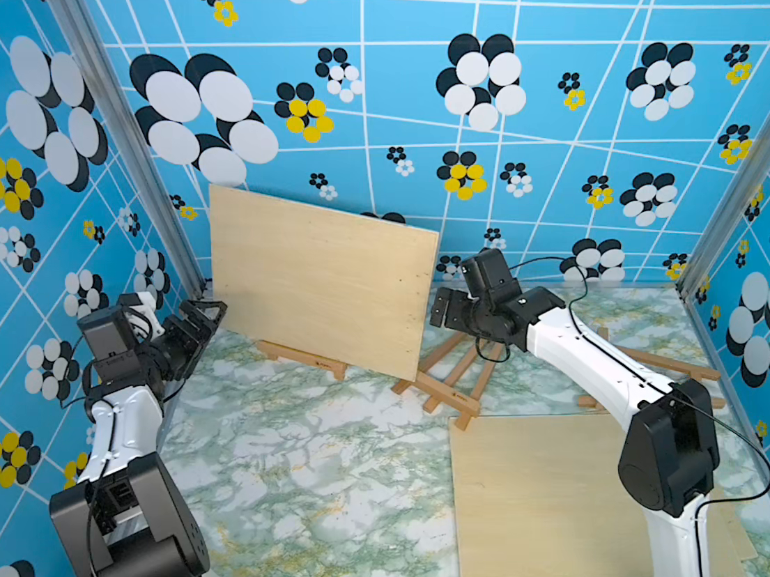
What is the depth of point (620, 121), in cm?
95.9
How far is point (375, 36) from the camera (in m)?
0.851
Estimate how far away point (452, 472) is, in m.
0.918
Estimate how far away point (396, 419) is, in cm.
100.2
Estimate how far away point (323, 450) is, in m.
0.963
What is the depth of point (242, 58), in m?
0.879
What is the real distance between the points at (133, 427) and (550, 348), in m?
0.486
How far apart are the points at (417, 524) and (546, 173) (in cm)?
72.6
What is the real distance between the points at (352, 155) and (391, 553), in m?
0.737
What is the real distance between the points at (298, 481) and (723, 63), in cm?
103.9
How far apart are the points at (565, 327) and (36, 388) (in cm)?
75.7
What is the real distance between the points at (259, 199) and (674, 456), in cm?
78.9
